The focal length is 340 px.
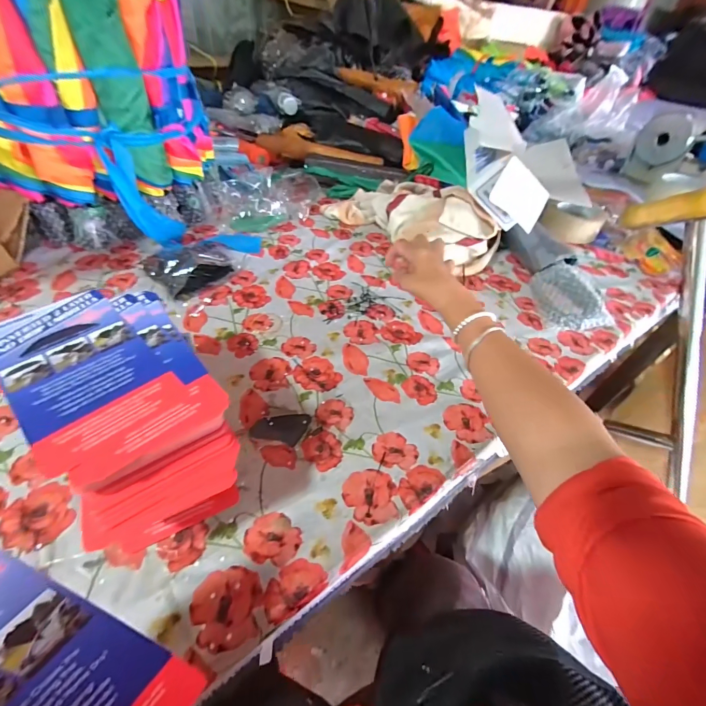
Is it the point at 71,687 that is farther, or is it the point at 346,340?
the point at 346,340

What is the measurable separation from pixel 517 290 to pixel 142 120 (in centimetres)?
59.1

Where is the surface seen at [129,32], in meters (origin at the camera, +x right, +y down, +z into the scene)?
(-0.270, -0.388, 0.411)

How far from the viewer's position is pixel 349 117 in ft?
2.769

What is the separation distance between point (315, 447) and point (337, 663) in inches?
29.44

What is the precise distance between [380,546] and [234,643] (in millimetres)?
143

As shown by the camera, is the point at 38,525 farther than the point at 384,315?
No

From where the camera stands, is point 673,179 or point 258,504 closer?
point 258,504

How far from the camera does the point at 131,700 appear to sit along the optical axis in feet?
0.543

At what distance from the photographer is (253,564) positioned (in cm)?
25.9

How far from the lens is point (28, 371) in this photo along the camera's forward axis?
24.5 centimetres

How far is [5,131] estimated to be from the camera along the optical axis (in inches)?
16.39

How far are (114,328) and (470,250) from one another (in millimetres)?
519

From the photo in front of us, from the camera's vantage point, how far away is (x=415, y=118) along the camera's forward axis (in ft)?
2.460

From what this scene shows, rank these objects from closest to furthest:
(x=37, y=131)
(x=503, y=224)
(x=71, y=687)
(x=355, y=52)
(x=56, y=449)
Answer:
(x=71, y=687), (x=56, y=449), (x=37, y=131), (x=503, y=224), (x=355, y=52)

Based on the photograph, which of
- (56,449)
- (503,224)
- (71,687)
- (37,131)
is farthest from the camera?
(503,224)

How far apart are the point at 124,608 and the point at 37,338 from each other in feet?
0.692

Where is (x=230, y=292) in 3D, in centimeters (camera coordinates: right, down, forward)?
(-17.5, -8.7, 48.7)

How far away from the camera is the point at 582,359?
442 mm

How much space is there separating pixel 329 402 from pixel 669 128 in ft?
2.987

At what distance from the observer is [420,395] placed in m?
0.382

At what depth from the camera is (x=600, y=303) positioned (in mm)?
476

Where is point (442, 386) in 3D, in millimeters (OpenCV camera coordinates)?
(104, 39, 394)
